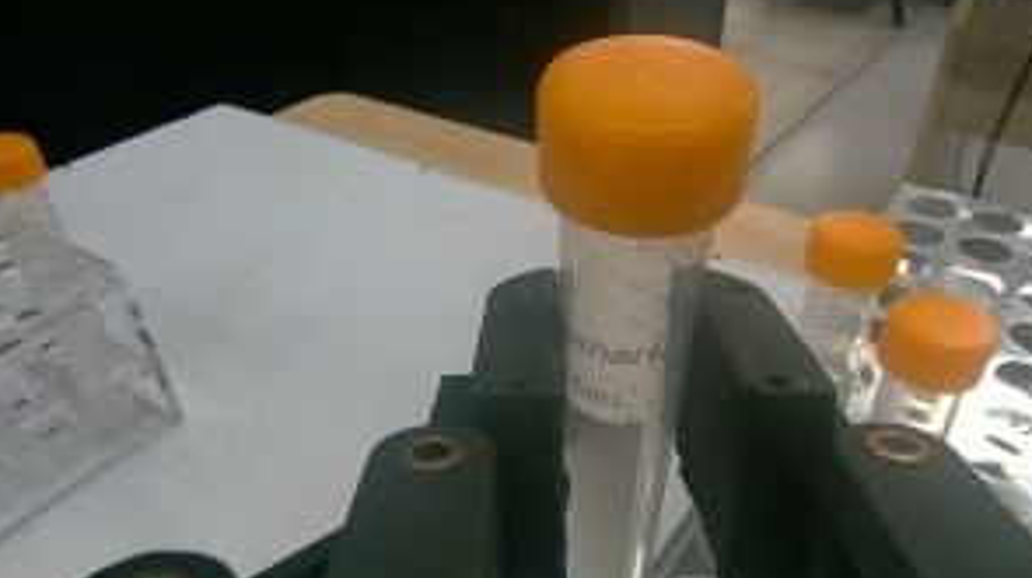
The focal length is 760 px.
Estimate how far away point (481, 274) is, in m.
0.391
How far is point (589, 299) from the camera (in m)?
0.077
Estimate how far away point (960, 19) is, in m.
1.297
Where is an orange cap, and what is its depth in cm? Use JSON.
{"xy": [645, 99], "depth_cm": 6.4}
